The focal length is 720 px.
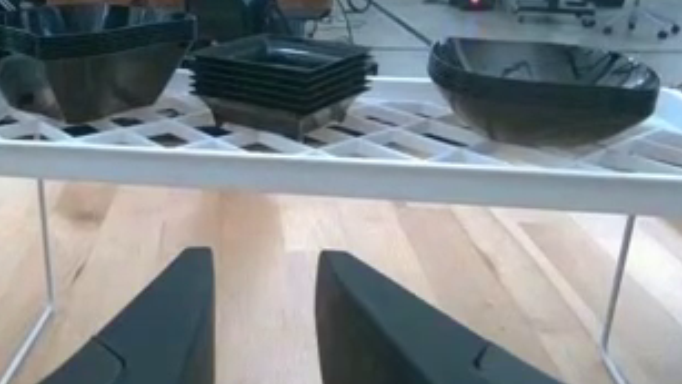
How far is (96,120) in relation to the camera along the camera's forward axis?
318 millimetres

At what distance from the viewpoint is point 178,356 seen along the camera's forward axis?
0.07m

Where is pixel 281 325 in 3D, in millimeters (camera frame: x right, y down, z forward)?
(-37, 80, 438)

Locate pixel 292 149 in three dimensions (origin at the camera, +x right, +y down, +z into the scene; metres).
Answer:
(-0.021, -0.017, 0.300)

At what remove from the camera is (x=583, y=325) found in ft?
1.56

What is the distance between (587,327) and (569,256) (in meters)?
0.10

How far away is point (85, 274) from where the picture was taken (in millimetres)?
469

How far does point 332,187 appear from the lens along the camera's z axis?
0.897ft

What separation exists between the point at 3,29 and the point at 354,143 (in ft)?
0.53

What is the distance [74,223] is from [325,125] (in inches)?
11.51

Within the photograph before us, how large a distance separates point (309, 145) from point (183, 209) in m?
0.30

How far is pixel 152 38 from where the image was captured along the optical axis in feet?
1.07

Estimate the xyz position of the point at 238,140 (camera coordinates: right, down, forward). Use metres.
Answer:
(-0.044, -0.022, 0.305)

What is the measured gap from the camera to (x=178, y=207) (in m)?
0.58

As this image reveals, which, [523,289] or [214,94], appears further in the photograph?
[523,289]

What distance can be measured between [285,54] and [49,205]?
1.037ft

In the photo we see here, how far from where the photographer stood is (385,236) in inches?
22.34

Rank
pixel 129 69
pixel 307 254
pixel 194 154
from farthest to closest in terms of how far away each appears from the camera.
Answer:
pixel 307 254
pixel 129 69
pixel 194 154

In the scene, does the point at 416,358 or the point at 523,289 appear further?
the point at 523,289

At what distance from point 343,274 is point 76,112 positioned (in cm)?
25.0

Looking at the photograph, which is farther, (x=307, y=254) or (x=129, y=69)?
(x=307, y=254)

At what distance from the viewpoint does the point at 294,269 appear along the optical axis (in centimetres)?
50.5

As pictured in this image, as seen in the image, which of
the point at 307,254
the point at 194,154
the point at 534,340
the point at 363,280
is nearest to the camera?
the point at 363,280
